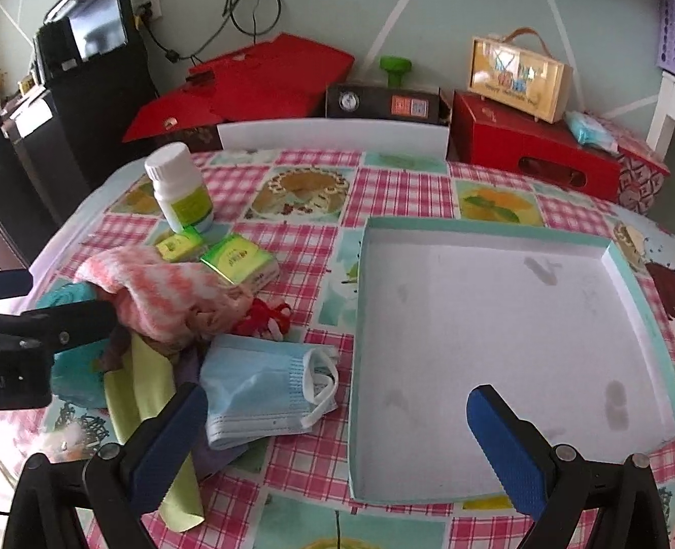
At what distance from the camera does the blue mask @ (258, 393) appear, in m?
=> 0.174
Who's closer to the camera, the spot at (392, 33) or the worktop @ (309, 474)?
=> worktop @ (309, 474)
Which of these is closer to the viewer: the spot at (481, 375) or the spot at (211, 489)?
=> spot at (211, 489)
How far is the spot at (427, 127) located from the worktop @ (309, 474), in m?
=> 0.467
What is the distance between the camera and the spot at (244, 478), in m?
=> 0.165
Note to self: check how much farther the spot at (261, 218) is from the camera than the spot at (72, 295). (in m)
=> 0.177
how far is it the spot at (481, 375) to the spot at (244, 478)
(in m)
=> 0.179
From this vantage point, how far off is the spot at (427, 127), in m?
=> 0.430
